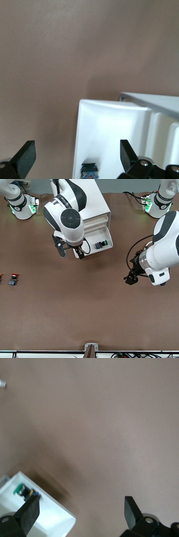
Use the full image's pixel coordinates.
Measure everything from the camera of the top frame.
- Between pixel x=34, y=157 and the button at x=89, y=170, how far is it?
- ~7.5 in
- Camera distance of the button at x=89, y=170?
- ~11.8 in
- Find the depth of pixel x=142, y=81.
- ~16.2 in
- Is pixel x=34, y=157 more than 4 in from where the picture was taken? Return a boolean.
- true
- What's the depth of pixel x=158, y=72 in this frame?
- ~16.4 in
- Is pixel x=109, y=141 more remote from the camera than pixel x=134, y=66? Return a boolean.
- false
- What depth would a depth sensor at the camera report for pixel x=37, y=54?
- ~13.8 in
